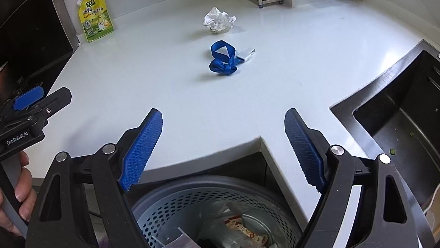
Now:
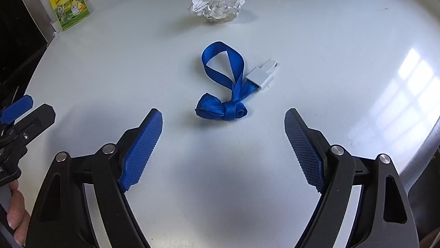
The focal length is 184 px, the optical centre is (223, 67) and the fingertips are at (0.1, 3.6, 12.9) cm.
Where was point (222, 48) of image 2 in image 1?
[223, 44]
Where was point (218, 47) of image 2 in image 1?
[220, 44]
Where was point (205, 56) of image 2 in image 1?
[212, 49]
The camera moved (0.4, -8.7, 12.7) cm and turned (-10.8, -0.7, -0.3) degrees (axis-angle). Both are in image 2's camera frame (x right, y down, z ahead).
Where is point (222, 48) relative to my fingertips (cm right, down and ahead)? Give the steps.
In image 1: (223, 44)
Lens distortion: small
With the camera's turn undone = (223, 44) rotated by (10.8, 0.7, 0.3) degrees = (226, 7)
Disparity in y = 7 − 48 = -41 px
Pixels from centre = 7 − 67 = -60 px
Depth = (focal length × move down − pixels from centre × move ahead) / disparity = (184 × (-8.7) − (-60) × 12.7) / (-41) = (-1600.8 − (-762)) / (-41) = -838.8 / (-41) = 20.5 cm
Right of the camera = (x − centre x) × depth / focal length = (222 − 223) × 20.5 / 184 = -0.1 cm
Down from the camera = (y − centre y) × depth / focal length = (48 − 67) × 20.5 / 184 = -2.1 cm
From the fingertips = (right, down, depth) − fingertips = (-0.1, -2.1, 20.5) − (0.1, 3.6, 12.9) = (-0.2, -5.7, 7.6) cm
Is that point where the fingertips would close? no
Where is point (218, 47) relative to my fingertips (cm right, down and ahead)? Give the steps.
In image 1: (220, 44)
Lens distortion: small
With the camera's turn undone = (220, 44) rotated by (10.8, 0.7, 0.3) degrees = (222, 7)
Disparity in y = 7 − 47 = -40 px
Pixels from centre = 7 − 67 = -60 px
Depth = (focal length × move down − pixels from centre × move ahead) / disparity = (184 × (-8.7) − (-60) × 12.7) / (-40) = (-1600.8 − (-762)) / (-40) = -838.8 / (-40) = 21.0 cm
Right of the camera = (x − centre x) × depth / focal length = (218 − 223) × 21.0 / 184 = -0.6 cm
Down from the camera = (y − centre y) × depth / focal length = (47 − 67) × 21.0 / 184 = -2.3 cm
From the fingertips = (right, down, depth) − fingertips = (-0.6, -2.3, 21.0) − (0.1, 3.6, 12.9) = (-0.7, -5.9, 8.1) cm
Is that point where the fingertips would close? no
